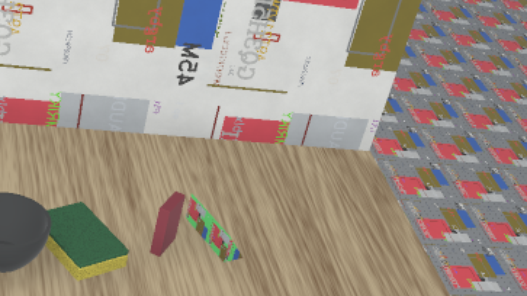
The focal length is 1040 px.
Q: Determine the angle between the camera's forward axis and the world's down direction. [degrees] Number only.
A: 60
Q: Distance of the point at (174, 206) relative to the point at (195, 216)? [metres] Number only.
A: 0.090
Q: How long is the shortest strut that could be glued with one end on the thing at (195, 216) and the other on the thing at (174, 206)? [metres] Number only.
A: 0.037
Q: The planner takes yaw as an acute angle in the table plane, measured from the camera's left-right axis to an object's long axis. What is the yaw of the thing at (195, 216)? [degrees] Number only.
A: 56
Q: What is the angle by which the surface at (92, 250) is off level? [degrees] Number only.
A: 0
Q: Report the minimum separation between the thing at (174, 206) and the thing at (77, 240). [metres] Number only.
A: 0.043
